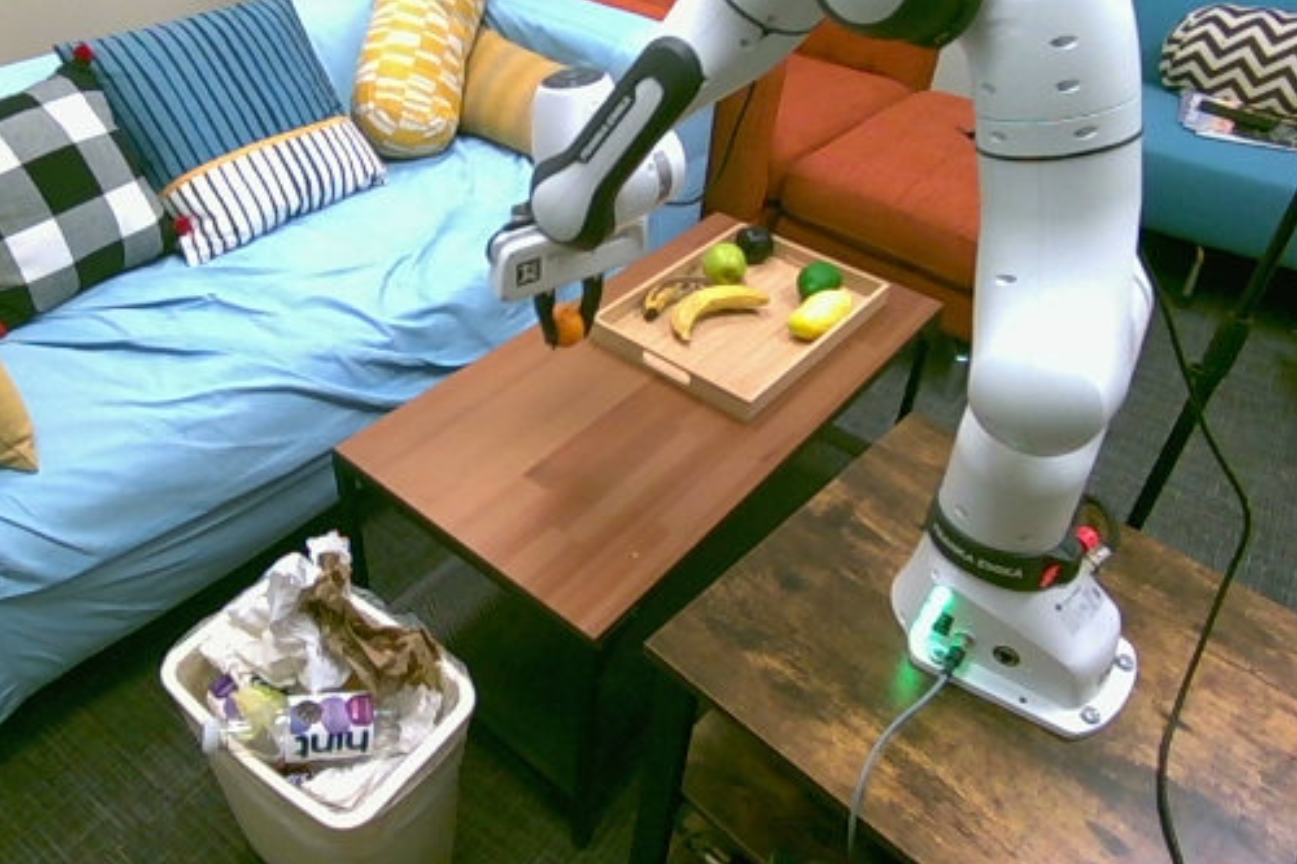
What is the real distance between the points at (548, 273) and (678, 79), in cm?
35.7
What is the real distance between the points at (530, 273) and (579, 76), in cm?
22.9
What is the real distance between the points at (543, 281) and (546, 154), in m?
0.16
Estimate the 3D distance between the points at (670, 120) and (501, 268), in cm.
31.3
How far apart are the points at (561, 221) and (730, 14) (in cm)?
25.3
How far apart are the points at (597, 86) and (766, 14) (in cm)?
25.0
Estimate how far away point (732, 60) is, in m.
0.88
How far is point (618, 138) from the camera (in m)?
0.94
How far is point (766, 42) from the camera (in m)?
0.87
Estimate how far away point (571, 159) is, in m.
0.98
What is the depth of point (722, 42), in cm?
87.0
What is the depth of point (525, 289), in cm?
118.1
